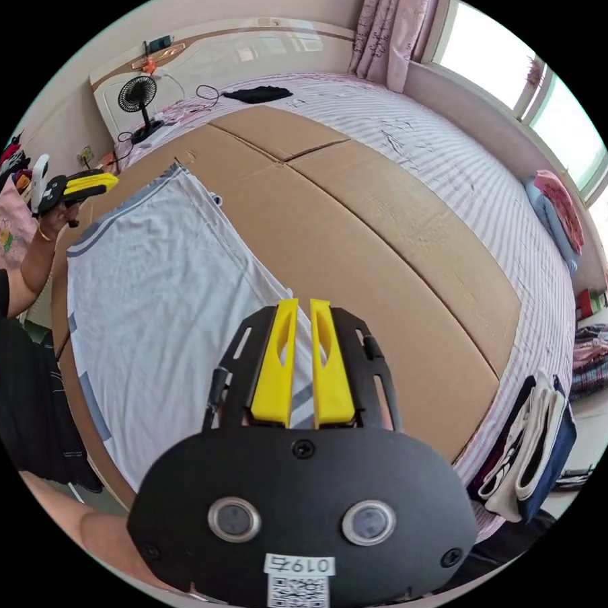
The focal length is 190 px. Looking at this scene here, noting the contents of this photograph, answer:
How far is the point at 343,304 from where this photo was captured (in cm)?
31.9

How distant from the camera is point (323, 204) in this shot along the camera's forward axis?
39.0 centimetres

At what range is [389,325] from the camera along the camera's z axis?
31.4cm

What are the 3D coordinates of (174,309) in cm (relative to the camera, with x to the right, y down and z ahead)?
(-23.3, 1.0, 29.2)

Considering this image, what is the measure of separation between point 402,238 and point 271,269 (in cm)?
29.6

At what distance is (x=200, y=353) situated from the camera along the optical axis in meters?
0.28

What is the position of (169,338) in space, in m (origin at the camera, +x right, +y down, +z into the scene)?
(-0.234, 0.060, 0.276)

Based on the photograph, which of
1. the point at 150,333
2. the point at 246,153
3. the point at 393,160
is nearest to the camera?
the point at 150,333

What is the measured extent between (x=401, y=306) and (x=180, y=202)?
553 millimetres

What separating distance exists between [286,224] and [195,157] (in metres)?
0.47

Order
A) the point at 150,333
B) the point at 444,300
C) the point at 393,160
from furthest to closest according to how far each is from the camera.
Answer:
the point at 393,160
the point at 444,300
the point at 150,333

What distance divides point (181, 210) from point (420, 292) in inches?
22.28

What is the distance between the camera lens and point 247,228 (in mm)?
356

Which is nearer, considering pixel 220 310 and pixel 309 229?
pixel 220 310

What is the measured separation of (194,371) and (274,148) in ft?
2.04

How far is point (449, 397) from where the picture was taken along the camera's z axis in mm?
278

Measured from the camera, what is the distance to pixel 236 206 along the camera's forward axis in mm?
375

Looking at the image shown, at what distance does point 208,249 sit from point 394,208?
440mm

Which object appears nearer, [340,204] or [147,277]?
[147,277]

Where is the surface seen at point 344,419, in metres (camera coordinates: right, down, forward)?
(0.014, 0.041, 0.059)

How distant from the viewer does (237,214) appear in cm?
36.7

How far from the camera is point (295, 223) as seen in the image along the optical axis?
1.206 ft

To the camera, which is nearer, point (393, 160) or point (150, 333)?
point (150, 333)
